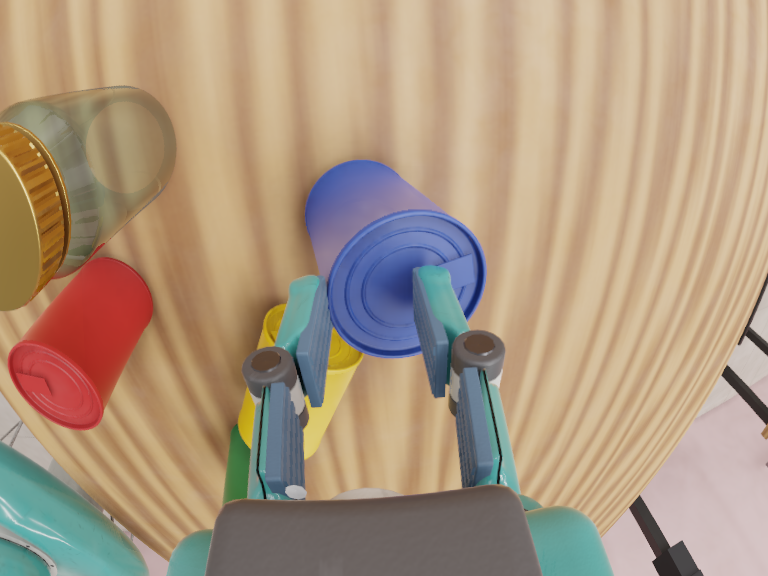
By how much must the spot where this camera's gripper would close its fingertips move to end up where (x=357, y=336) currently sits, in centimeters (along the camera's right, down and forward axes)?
(-0.7, 0.9, 2.5)

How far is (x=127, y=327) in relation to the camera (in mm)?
204

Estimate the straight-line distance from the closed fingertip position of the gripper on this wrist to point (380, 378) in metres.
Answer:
0.190

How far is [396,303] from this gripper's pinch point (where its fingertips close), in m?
0.024

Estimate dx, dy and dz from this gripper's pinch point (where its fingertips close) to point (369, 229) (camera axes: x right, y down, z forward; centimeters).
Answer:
(-0.1, -3.2, -0.2)

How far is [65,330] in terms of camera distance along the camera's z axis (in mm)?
156

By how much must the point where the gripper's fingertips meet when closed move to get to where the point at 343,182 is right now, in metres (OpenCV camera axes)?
(-0.016, -0.064, 0.051)

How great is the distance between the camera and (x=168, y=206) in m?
0.214

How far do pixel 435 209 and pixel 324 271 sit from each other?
0.050 meters

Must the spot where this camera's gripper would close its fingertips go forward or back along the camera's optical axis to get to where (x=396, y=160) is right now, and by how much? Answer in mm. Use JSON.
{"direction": "forward", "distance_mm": 89}

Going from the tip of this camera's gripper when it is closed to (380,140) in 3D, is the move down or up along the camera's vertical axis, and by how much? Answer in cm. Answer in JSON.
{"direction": "up", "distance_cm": 9.9}

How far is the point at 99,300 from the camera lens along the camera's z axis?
188mm

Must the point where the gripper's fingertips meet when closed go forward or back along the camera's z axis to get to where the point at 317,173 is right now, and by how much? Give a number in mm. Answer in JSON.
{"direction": "forward", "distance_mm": 86}

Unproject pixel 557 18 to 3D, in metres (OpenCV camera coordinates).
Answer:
(0.112, -0.174, 0.187)

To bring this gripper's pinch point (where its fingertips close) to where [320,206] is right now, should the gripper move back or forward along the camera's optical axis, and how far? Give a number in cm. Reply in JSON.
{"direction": "forward", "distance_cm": 5.3}

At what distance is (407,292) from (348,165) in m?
0.094

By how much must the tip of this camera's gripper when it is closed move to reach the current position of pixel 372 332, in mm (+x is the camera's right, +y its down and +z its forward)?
(-1, 7, 25)

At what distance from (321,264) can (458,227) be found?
59mm

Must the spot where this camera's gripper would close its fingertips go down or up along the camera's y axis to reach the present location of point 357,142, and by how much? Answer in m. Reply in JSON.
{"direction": "up", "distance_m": 0.098}

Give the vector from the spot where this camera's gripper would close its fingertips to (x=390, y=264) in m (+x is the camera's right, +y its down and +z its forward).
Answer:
(0.007, -0.021, 0.012)
